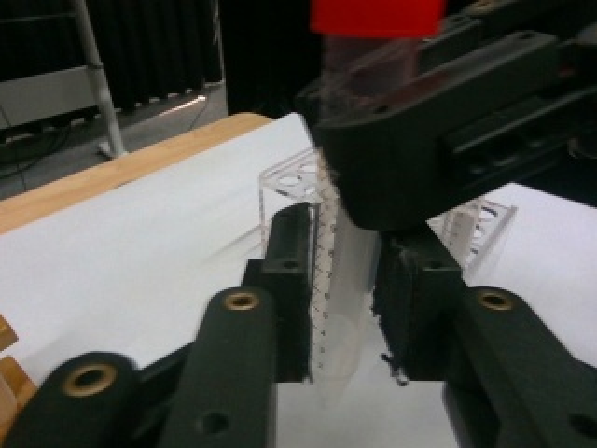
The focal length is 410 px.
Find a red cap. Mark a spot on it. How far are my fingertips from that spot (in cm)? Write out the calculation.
Where the fingertips would meet: at (340, 251), depth ≈ 11.4 cm
Red cap: at (409, 19), depth ≈ 6.1 cm
Ahead = object depth − fingertip depth = 6.1 − 11.4 = -5.3 cm
Right of the fingertips ≈ 0.6 cm
Down from the fingertips ≈ -3.9 cm
Distance = √(ahead² + right² + down²) = √((-5.3)² + 0.6² + (-3.9)²) = 6.6 cm
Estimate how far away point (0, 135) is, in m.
1.795
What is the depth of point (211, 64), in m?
2.476
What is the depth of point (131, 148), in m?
1.836
